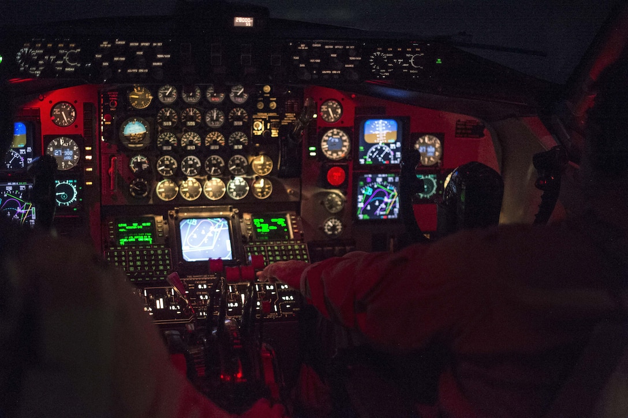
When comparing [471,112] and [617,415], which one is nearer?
[617,415]

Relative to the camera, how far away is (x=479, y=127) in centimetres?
358

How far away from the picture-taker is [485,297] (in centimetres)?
93

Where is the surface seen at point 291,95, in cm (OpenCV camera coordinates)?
(-15, -74, 336)

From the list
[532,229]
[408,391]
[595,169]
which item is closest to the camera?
[532,229]

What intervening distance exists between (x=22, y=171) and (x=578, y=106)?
10.5 ft

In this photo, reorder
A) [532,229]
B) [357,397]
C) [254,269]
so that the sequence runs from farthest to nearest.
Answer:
1. [254,269]
2. [357,397]
3. [532,229]

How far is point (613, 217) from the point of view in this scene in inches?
38.4

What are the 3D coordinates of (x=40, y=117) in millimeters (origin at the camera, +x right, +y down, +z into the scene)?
(-1681, -564, 3139)

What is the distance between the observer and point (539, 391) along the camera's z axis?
1114mm

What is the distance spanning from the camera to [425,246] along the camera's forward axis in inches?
39.6

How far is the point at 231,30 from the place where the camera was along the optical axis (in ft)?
9.39

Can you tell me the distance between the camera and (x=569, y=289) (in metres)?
0.95

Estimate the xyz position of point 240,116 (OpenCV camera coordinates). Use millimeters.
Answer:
(-480, -603, 3332)

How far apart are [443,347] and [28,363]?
2.57 ft

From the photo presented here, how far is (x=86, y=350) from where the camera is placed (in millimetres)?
680

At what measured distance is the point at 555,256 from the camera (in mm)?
940

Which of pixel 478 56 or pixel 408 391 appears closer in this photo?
pixel 408 391

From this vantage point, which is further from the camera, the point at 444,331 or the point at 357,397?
the point at 357,397

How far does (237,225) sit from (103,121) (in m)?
1.06

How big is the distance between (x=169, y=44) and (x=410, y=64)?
4.50 ft

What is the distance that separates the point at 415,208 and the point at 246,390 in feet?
6.14

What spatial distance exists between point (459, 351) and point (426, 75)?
7.45ft
